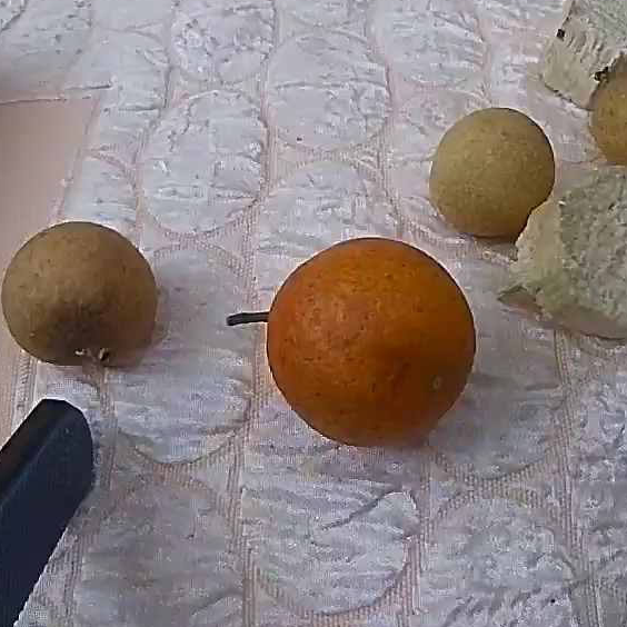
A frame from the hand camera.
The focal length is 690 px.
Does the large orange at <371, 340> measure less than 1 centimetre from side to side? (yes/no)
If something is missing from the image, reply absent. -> no
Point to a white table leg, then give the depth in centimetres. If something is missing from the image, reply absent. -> absent
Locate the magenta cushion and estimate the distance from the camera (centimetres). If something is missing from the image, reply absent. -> absent
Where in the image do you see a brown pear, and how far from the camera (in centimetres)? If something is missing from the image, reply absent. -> <80, 294>, 10.5 centimetres
